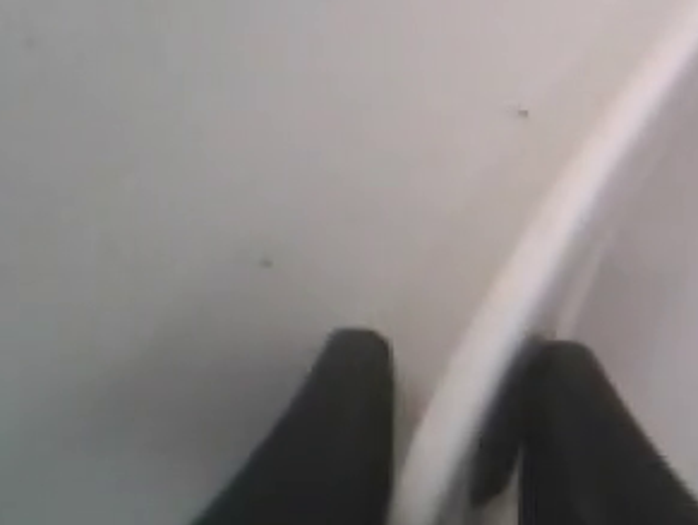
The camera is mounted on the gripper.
Prompt: The spot at (528,20) vs the spot at (337,437), which is nearer the lens? Answer in a sentence.
Response: Pretty sure it's the spot at (337,437).

Prompt: Of the spot at (665,22) and the spot at (233,56), which one is farther from the camera? Answer in a sentence.
Response: It would be the spot at (665,22).

Prompt: What is the distance between the camera and the spot at (188,437)? Answer in a sentence.
Response: It's roughly 0.128 meters from the lens.

